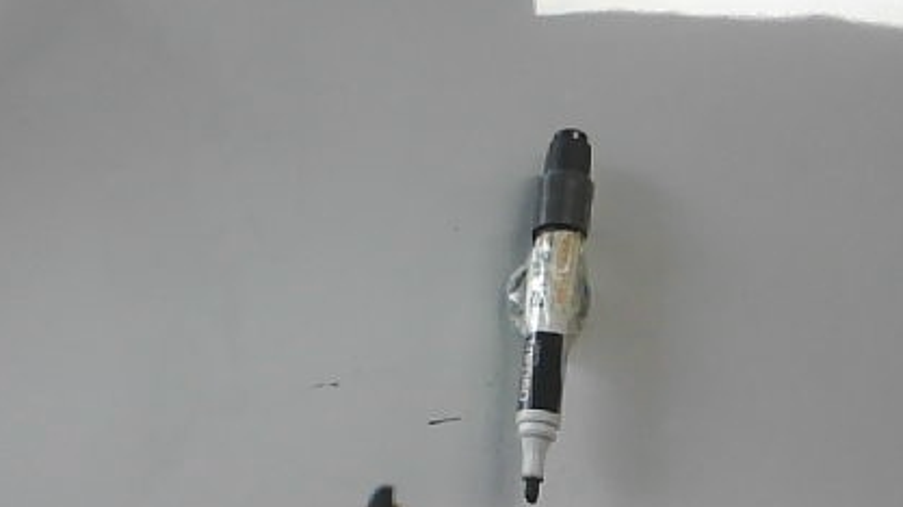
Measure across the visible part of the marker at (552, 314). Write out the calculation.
Physical span ≈ 13.1 cm
Opposite edges: (540, 489), (566, 130)
Span in the image = sqrt((566 - 540)^2 + (489 - 130)^2) = 360 px
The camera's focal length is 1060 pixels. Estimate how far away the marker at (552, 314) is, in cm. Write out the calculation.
Distance = focal length * physical span / span in the image = 1060 * 13.1 / 360 = 38.6 cm
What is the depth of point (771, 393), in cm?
38.2
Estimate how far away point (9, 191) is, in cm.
40.6
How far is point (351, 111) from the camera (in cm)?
41.2
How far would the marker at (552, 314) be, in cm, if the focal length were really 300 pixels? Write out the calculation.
Distance = focal length * physical span / span in the image = 300 * 13.1 / 360 = 10.9 cm
